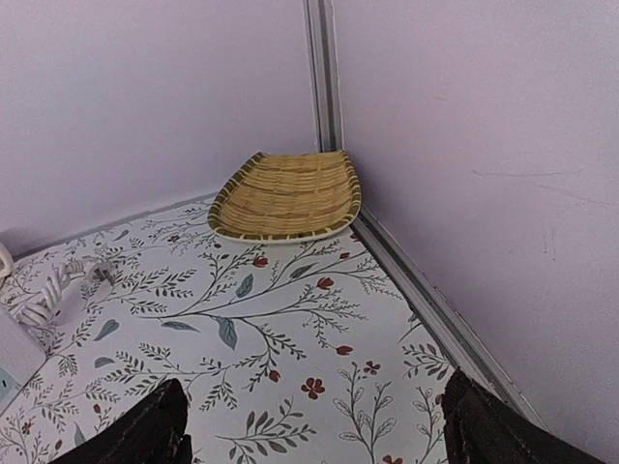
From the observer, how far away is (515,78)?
0.162 m

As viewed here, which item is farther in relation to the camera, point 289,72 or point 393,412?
point 289,72

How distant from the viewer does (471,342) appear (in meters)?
0.239

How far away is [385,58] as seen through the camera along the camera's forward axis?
0.987ft

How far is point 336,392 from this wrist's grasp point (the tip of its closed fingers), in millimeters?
137

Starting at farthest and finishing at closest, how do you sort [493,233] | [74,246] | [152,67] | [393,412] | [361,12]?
[74,246]
[152,67]
[361,12]
[493,233]
[393,412]

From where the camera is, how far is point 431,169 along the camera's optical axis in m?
0.287

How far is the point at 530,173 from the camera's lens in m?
0.175

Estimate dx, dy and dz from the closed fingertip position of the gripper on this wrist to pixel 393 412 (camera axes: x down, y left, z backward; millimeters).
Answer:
(72, -55, -103)

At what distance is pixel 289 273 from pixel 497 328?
198mm

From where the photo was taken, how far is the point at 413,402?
0.657 feet

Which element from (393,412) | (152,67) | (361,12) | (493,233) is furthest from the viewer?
(152,67)

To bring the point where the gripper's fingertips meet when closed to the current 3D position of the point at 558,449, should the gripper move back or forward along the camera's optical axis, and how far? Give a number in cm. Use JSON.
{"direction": "back", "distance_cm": 4.8}

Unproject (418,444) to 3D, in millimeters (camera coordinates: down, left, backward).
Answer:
(139, -70, -175)

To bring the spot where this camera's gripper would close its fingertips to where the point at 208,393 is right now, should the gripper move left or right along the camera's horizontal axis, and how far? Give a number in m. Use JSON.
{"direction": "left", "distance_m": 0.078}

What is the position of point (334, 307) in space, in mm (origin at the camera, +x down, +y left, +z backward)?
(67, -20, -278)

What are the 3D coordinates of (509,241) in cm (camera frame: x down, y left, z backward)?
(0.8, -14.5, -21.2)

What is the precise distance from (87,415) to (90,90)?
15.20 inches

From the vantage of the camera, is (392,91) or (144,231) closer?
(392,91)

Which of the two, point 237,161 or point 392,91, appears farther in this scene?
point 237,161

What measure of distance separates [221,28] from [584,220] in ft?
1.443

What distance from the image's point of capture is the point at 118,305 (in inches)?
11.67

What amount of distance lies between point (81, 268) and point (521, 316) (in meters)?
0.425

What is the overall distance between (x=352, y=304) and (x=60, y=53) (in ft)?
1.539

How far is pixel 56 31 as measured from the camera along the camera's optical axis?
283 mm

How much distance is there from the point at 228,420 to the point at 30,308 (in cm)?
21.8

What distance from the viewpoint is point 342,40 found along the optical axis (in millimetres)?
376
